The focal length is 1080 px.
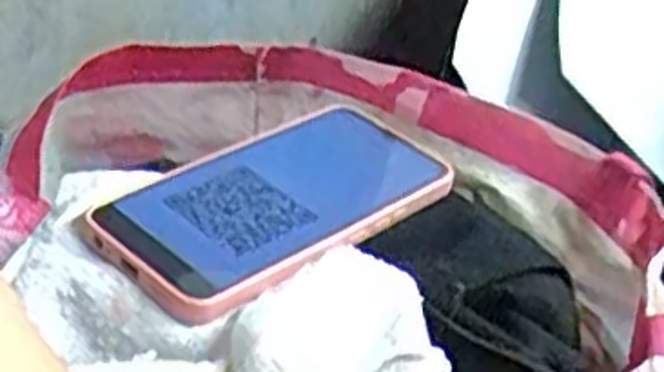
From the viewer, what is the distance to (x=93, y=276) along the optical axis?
433 mm

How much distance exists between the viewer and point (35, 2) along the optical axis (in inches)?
26.15

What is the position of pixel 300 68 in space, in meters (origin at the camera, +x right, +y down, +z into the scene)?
(-0.017, -0.064, 0.589)

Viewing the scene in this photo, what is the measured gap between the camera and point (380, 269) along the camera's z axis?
44.6 centimetres

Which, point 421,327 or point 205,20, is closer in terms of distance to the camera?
point 421,327

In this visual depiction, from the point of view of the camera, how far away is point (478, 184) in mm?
565

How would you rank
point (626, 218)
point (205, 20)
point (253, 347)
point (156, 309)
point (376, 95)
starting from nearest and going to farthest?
1. point (253, 347)
2. point (156, 309)
3. point (626, 218)
4. point (376, 95)
5. point (205, 20)

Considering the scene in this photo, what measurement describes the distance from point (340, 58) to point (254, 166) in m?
0.117

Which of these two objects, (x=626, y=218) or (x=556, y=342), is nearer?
(x=556, y=342)

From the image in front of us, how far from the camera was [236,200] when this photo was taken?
472mm

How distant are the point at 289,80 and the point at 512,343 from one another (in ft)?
0.756

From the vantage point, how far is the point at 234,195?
475 mm

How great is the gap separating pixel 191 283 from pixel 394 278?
0.082 m

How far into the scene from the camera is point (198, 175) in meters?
0.488

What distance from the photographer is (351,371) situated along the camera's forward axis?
0.398 meters

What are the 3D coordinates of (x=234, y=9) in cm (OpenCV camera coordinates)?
(-7.6, -13.8, 84.5)

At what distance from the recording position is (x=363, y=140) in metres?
0.535

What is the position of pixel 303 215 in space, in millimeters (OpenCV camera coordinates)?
(-12, 13, 470)

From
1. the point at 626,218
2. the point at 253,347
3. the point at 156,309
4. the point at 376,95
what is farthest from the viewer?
the point at 376,95

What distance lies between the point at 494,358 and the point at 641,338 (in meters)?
0.065

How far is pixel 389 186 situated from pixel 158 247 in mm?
114

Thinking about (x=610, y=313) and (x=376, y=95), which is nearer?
(x=610, y=313)
